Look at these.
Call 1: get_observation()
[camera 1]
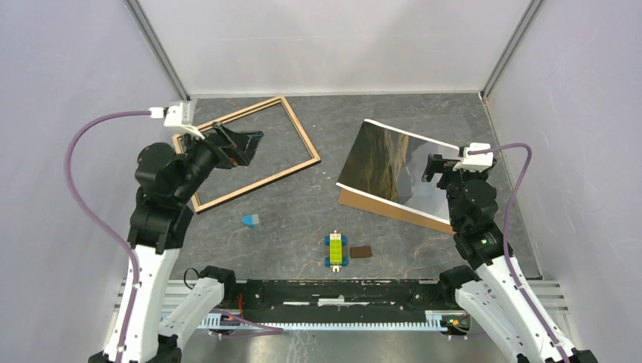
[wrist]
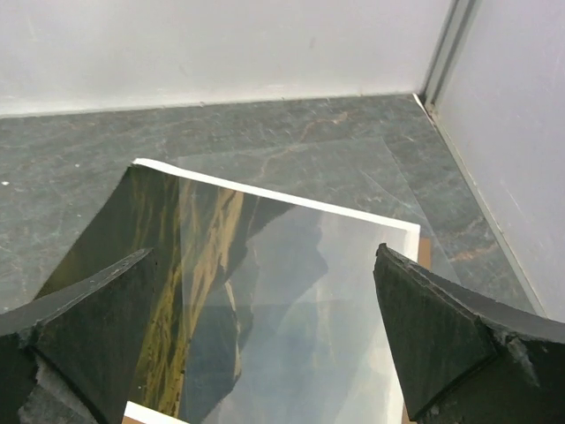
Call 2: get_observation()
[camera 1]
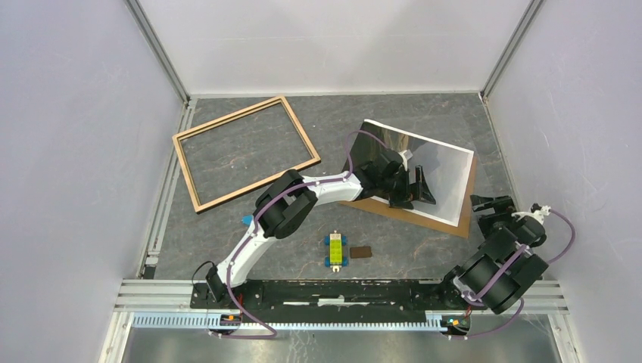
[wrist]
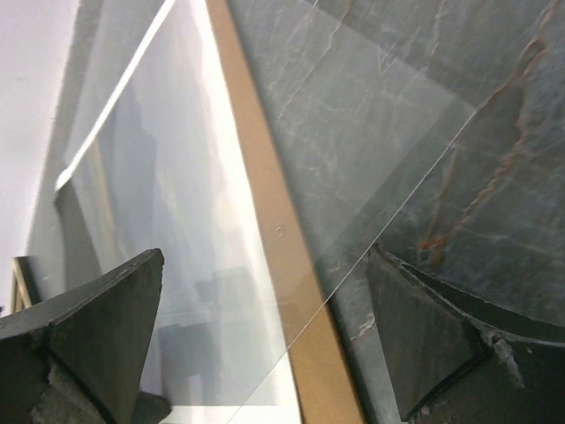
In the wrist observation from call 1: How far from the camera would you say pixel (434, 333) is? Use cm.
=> about 9.6 cm
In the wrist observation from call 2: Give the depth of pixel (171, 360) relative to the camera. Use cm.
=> about 27.3 cm
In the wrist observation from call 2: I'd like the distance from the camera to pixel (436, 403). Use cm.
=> about 8.9 cm
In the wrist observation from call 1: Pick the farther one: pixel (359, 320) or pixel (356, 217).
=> pixel (356, 217)
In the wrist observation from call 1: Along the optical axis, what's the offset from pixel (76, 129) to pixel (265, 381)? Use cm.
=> about -22.4 cm
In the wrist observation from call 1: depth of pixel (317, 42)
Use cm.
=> about 59.7 cm
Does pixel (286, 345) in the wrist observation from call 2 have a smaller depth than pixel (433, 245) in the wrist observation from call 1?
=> yes
